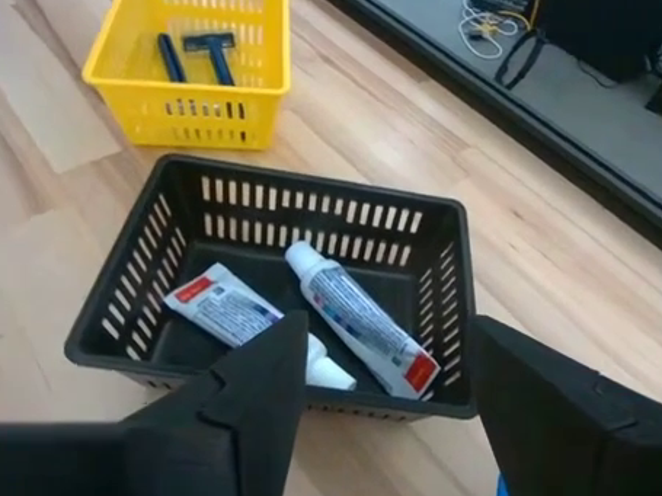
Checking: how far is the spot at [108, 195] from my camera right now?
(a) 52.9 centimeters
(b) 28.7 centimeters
(b)
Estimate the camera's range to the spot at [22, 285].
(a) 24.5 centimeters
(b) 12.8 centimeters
(a)
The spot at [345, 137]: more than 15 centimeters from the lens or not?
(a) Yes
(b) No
(a)
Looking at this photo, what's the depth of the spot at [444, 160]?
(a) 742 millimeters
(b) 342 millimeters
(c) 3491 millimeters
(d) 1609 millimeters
(b)
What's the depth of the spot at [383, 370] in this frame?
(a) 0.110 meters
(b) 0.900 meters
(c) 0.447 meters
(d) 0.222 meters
(d)
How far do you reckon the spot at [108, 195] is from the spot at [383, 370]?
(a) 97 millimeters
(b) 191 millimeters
(b)
